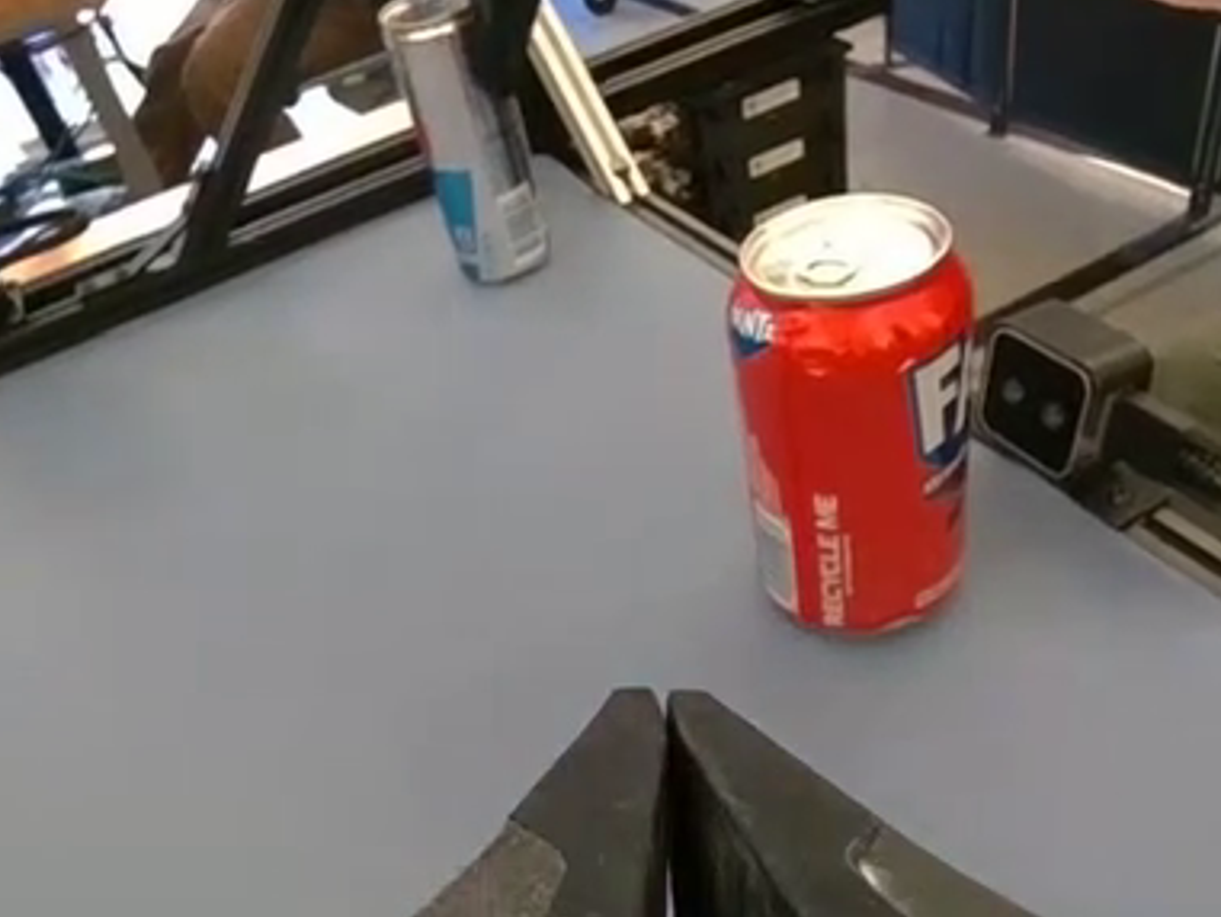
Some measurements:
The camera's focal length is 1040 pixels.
would the red can seen at 850,312 be more than 10 cm across
=> no
Guess the length of the red can seen at 850,312. Answer in cm.
=> 12.9
Please tell me the depth of the slim blue-and-silver can seen at 466,120 as seen from the camera. Answer in cm.
=> 50.9
